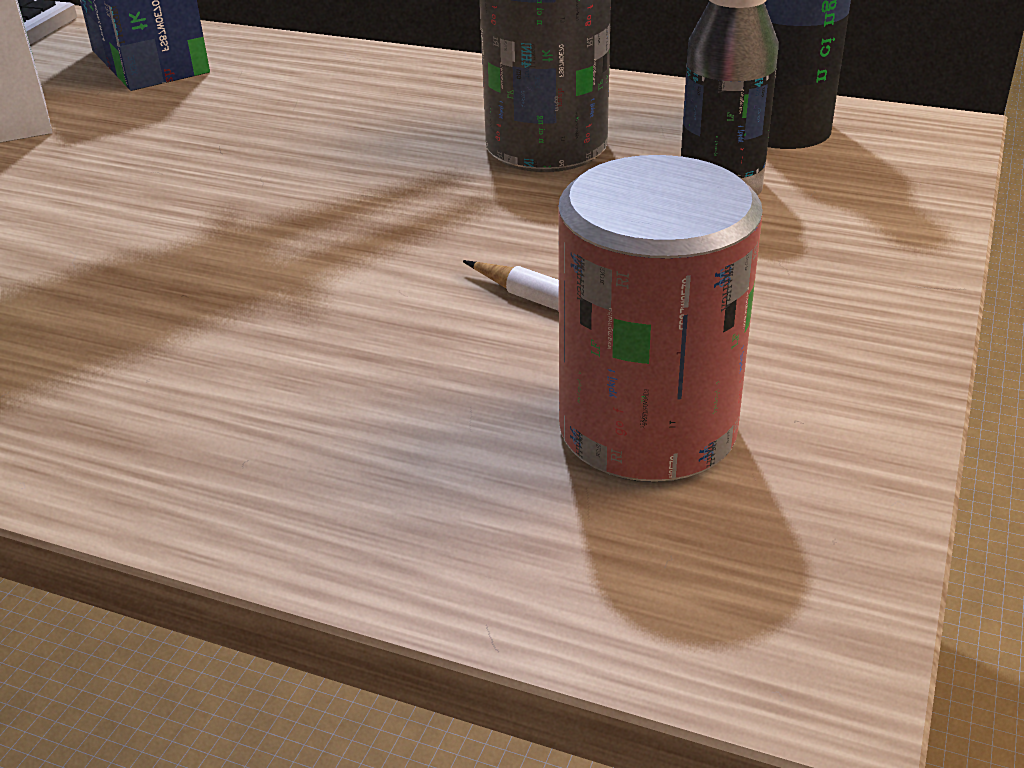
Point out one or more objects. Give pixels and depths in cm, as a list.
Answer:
- can (654, 314): 41.3 cm

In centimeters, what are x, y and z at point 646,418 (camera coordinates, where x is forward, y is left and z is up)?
(44.1, -5.1, -1.3)

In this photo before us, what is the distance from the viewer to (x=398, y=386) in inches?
20.51

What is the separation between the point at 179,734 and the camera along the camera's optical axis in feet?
4.462

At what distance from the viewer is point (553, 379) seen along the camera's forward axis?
52.2 cm

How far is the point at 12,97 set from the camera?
0.728 metres

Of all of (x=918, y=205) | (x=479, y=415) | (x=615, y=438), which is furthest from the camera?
(x=918, y=205)

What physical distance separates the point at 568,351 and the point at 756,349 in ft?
0.412

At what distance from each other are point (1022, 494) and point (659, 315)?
1.417 meters

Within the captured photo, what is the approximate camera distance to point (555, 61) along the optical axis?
0.643 m

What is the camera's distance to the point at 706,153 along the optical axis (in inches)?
25.02

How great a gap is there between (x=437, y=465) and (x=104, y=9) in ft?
1.596

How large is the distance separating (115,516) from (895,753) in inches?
11.67

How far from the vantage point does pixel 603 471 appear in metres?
0.464

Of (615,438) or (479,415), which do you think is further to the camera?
(479,415)

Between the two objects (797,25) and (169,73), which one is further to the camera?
(169,73)

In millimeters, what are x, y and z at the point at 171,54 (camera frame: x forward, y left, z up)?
(805, 235, 227)

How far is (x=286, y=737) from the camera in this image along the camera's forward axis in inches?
53.26
